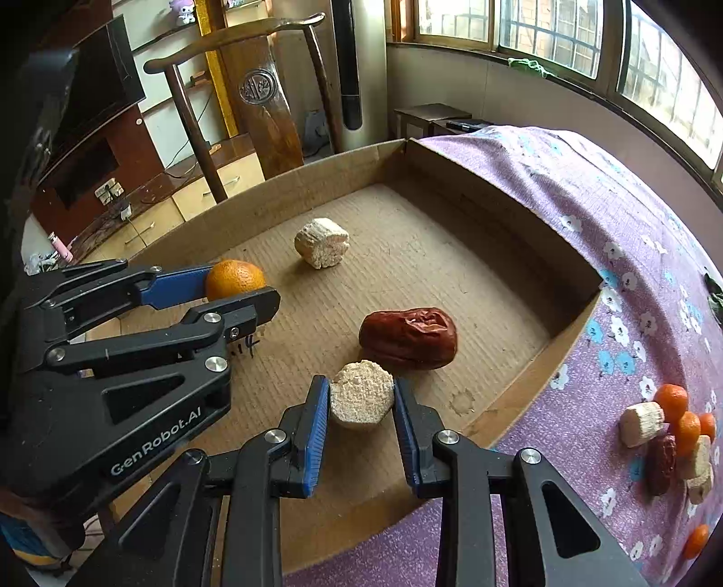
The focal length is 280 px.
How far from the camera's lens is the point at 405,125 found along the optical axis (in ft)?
4.016

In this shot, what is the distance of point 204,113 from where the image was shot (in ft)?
4.129

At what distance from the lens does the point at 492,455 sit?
0.071m

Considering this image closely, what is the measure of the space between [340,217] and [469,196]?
0.107 meters

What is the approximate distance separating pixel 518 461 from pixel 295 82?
2.029 metres

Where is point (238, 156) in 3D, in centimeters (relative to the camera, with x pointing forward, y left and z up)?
(127.9, 66.6, 87.2)

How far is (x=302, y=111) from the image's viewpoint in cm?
152.2

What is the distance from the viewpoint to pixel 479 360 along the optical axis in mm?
145

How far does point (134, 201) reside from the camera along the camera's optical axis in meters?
1.210

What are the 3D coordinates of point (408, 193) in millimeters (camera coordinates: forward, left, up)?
(224, -44, 104)

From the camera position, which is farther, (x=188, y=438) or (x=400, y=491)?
(x=400, y=491)

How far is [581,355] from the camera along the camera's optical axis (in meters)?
0.141

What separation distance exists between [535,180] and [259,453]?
356 millimetres

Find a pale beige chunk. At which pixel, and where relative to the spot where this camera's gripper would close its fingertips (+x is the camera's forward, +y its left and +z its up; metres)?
(360, 400), offset (-0.018, 0.000, 0.000)

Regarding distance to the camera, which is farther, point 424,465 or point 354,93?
point 354,93

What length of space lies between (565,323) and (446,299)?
89 millimetres

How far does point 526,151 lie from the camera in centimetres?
28.8

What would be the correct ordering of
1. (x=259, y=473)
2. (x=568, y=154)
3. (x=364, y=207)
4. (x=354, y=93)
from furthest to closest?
(x=354, y=93), (x=568, y=154), (x=364, y=207), (x=259, y=473)
